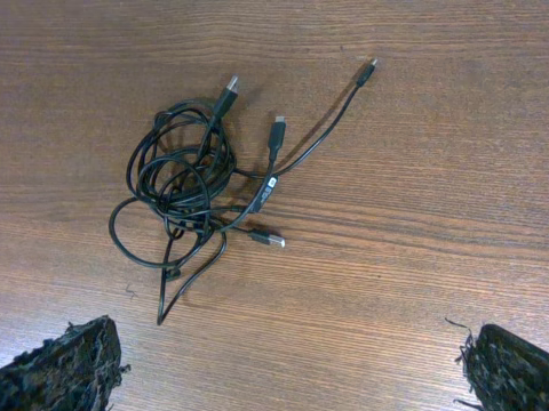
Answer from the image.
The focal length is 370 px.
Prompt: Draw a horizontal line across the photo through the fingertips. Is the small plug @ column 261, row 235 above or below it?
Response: above

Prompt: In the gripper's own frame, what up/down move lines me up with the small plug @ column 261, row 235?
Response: down by 3.4 inches

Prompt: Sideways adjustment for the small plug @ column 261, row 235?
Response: left by 1.4 inches

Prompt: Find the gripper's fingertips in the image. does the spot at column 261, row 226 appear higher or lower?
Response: higher

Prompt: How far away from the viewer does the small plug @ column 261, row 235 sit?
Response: roughly 12.6 inches

